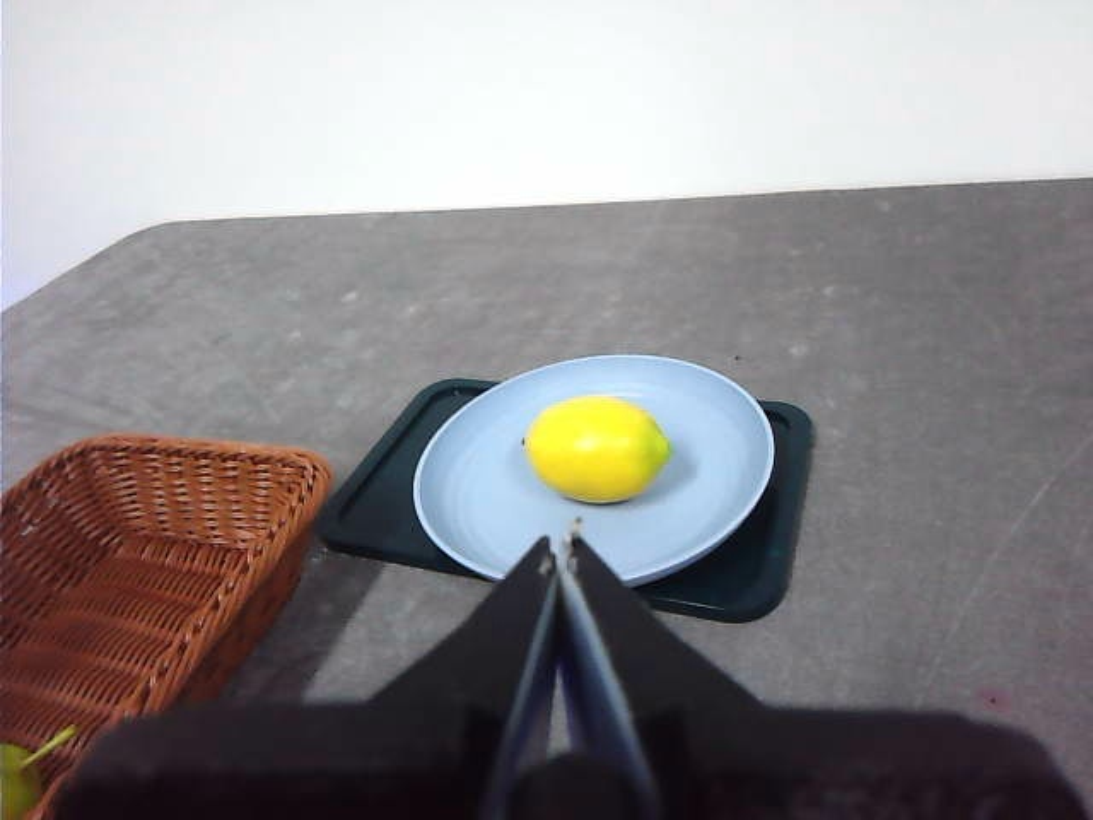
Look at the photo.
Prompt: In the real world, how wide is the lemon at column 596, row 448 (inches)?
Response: Best guess: 3.0 inches.

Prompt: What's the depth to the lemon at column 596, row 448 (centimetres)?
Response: It's about 38.4 centimetres away.

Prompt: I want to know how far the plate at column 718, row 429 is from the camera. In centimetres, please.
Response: Roughly 44.1 centimetres from the viewpoint.

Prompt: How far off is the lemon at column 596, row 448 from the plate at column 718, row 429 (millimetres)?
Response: Around 92 millimetres.

